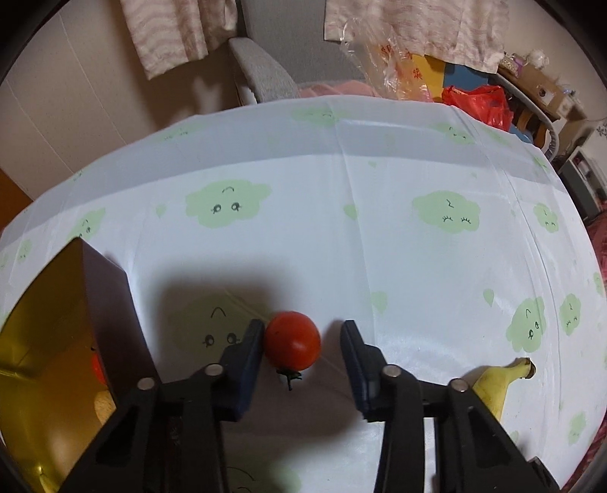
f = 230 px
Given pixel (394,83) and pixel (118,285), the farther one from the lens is pixel (394,83).
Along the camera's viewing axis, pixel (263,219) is 15.6 cm out.
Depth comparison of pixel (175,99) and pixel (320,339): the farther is pixel (175,99).
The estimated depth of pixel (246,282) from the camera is 14.0 cm.
